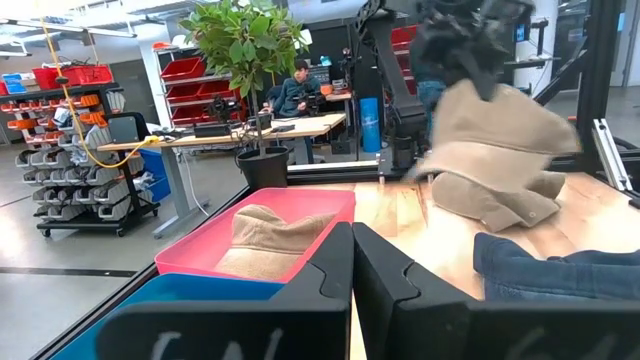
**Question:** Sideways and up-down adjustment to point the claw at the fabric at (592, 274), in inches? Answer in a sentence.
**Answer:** In the plane perpendicular to the gripper's axis, the tool must move to align with the fabric at (592, 274) by 8.8 inches right and 4.5 inches down.

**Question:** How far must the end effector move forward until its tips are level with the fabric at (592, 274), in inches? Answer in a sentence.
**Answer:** The fabric at (592, 274) lies ahead of the gripper tips, along the gripper axis, by 5.5 inches.

